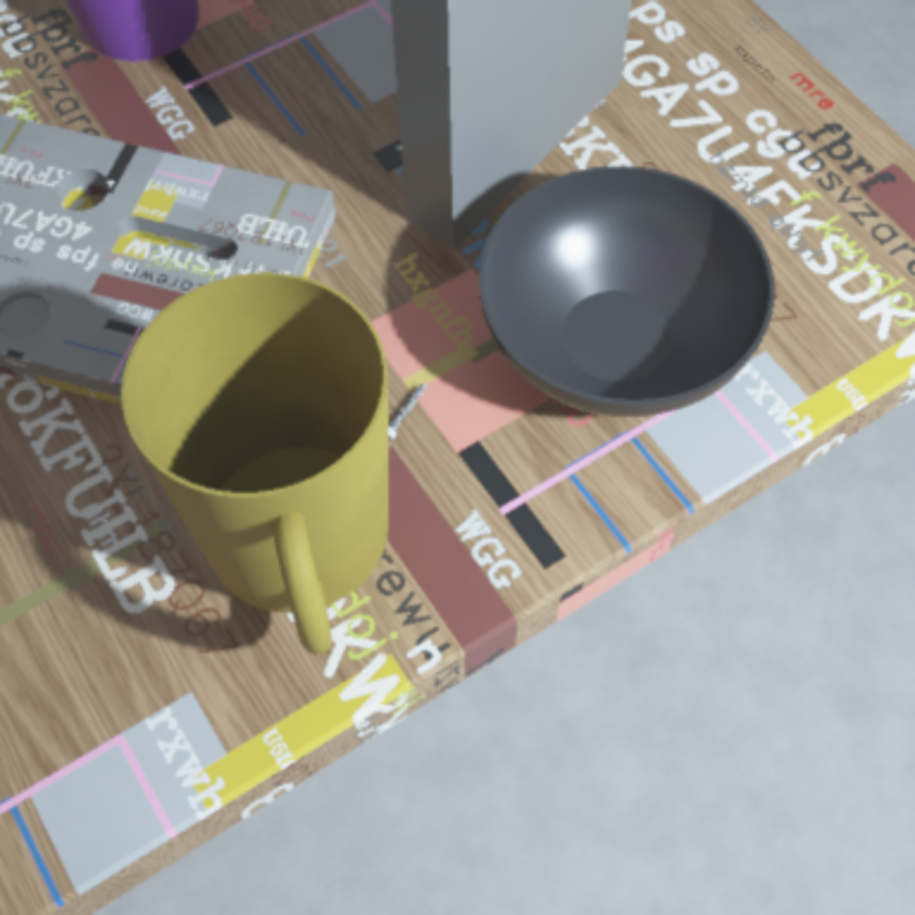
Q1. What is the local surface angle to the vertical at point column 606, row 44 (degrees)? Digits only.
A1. 0

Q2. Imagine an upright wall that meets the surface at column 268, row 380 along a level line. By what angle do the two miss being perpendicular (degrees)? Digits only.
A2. 87

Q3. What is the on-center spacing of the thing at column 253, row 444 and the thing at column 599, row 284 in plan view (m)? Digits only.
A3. 0.148

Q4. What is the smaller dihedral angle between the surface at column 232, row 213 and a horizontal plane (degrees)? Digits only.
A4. 0

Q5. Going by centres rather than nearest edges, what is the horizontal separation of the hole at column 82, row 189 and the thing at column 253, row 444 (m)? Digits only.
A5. 0.176

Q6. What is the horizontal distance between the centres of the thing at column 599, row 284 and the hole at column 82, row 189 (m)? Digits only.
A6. 0.227

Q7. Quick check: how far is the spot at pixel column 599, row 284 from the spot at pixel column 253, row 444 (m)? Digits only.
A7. 0.154

